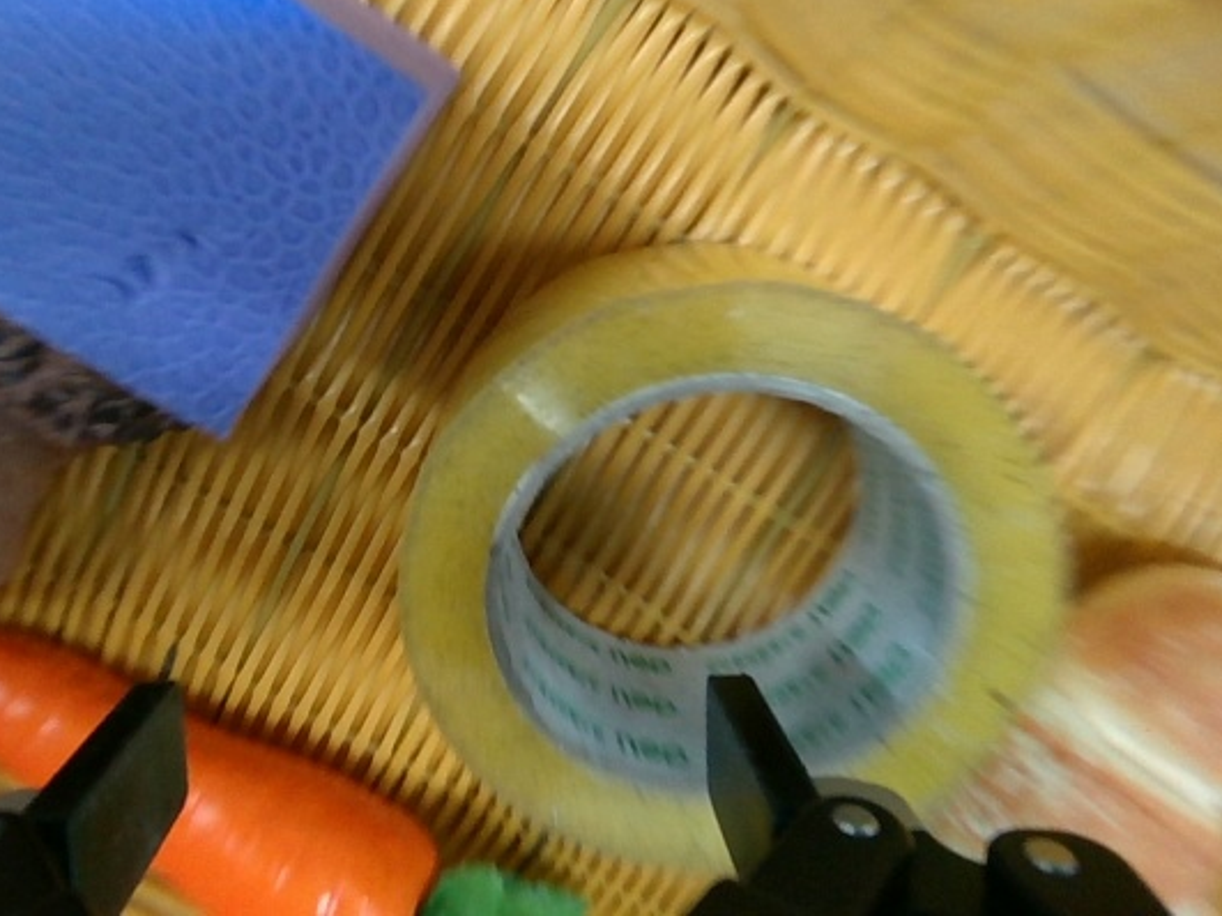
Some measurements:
The real width of the tape at (898, 668) is roughly eleven centimetres.
Going straight from the tape at (898, 668) to the yellow basket at (815, 40) covers eleven centimetres.
The estimated depth of the tape at (898, 668) from the camera is sixteen centimetres.
From the viewpoint of this photo, the yellow basket at (815, 40) is fifteen centimetres away.
